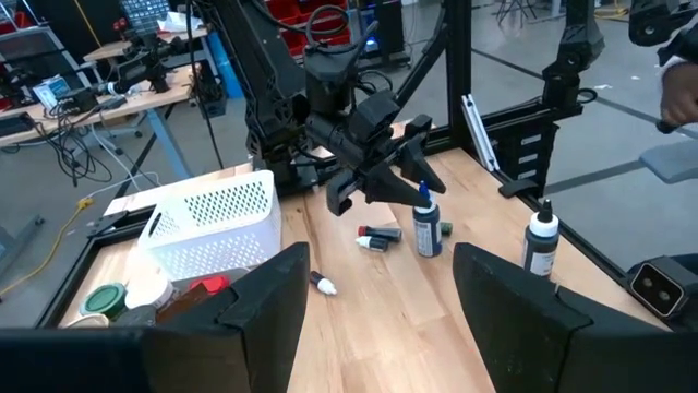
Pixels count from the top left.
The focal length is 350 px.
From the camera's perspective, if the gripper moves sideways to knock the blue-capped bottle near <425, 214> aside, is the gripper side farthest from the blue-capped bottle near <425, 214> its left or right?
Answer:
left
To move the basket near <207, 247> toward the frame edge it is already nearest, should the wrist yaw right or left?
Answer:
right
